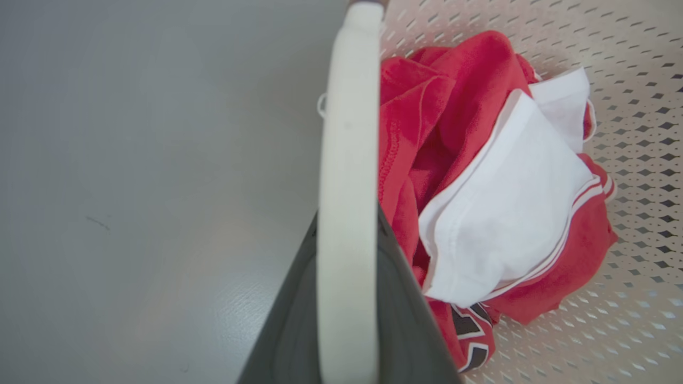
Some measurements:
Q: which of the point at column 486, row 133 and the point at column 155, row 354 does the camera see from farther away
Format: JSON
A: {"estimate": "point at column 155, row 354"}
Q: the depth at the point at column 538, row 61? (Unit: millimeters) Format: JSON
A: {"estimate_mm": 178}
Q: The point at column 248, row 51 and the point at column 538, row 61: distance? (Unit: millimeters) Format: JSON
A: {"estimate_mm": 216}
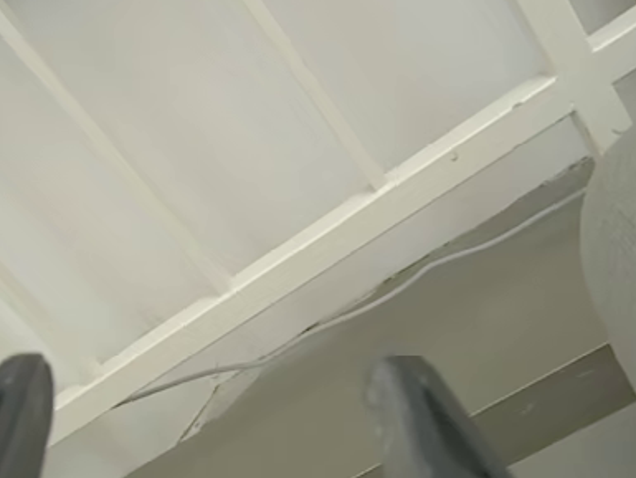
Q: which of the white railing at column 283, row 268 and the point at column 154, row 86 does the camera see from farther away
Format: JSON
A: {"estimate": "point at column 154, row 86"}
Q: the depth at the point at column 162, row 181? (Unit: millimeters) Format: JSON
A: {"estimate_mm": 1063}
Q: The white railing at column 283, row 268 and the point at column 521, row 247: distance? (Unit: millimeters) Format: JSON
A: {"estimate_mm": 284}
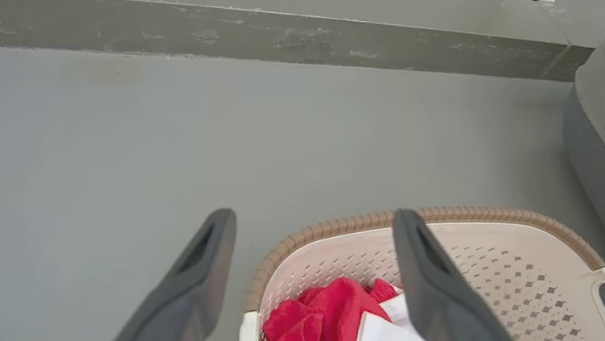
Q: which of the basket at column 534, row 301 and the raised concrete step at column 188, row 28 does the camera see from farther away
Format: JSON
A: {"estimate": "raised concrete step"}
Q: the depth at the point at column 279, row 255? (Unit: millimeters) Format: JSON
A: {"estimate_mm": 256}
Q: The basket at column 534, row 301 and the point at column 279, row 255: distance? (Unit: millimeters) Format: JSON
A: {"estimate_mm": 241}
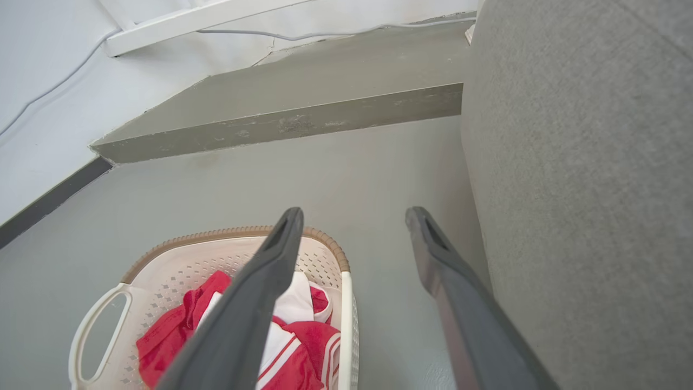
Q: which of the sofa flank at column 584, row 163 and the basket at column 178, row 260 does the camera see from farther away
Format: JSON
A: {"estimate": "basket"}
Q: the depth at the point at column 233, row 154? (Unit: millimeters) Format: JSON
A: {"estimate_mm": 642}
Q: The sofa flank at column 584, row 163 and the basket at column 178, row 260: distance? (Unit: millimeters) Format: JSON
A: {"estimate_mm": 411}
